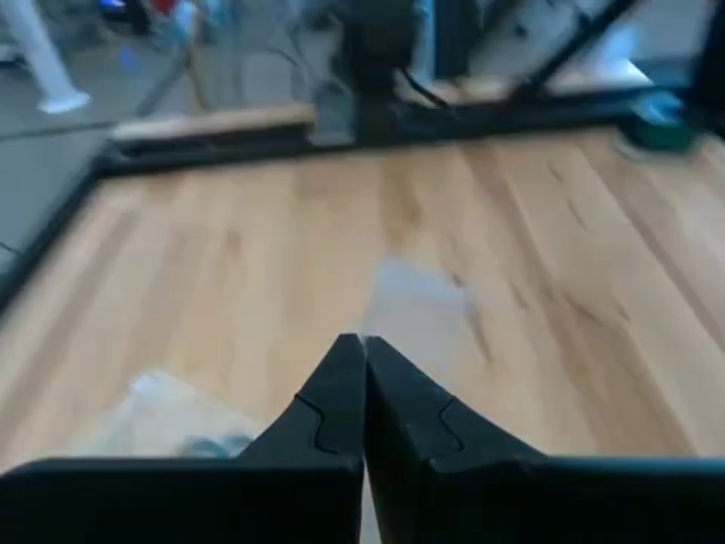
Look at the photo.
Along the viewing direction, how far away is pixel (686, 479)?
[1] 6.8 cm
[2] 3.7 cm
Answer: [2] 3.7 cm
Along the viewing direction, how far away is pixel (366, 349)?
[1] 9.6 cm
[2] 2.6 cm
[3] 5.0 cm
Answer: [1] 9.6 cm
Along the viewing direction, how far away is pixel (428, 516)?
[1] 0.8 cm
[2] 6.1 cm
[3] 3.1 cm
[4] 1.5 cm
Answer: [2] 6.1 cm
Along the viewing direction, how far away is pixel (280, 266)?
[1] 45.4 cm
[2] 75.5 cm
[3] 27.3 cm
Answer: [1] 45.4 cm
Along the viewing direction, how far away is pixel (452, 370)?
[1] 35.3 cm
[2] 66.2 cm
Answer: [1] 35.3 cm
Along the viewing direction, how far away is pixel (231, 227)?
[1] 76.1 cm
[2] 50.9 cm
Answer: [2] 50.9 cm
